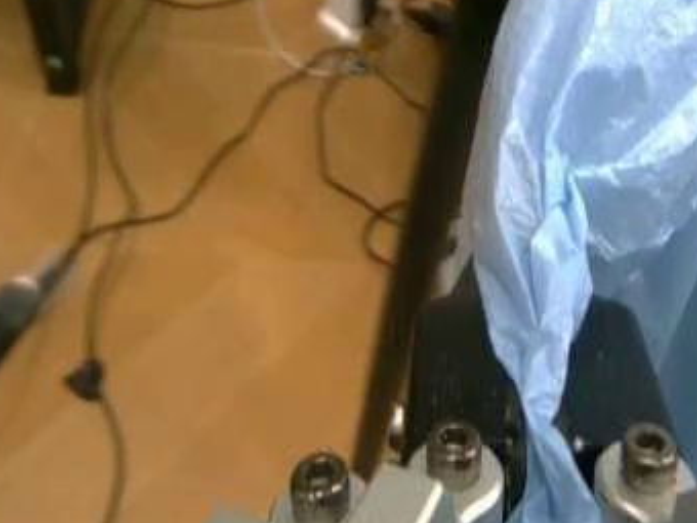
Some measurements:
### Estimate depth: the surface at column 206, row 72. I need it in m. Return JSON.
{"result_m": 1.3}

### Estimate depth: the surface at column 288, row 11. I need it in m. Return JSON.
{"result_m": 1.5}

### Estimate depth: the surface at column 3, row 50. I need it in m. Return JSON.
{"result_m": 1.3}

